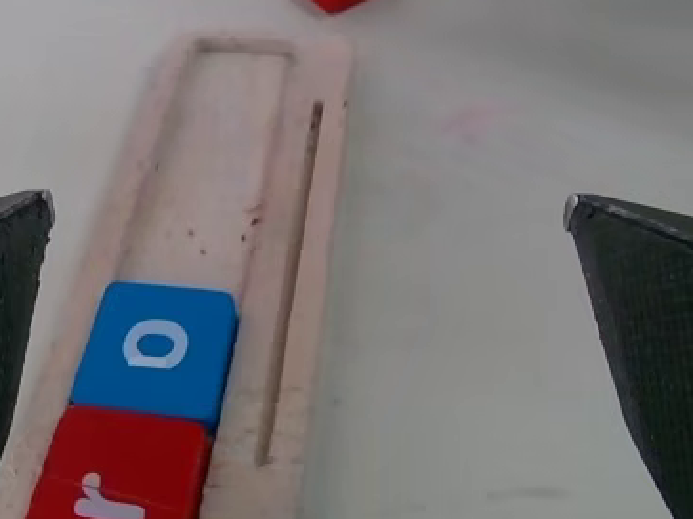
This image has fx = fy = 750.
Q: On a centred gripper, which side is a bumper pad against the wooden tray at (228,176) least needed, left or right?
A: right
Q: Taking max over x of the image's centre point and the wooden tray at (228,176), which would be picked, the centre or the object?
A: the centre
